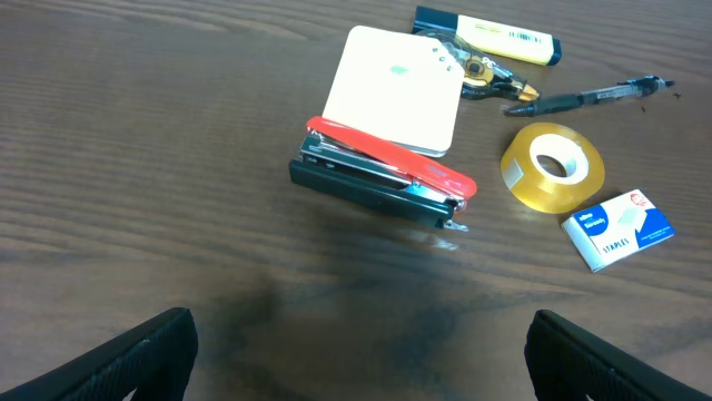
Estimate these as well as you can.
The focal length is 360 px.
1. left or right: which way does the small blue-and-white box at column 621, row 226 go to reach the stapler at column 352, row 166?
left
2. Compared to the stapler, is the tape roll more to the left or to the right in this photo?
right
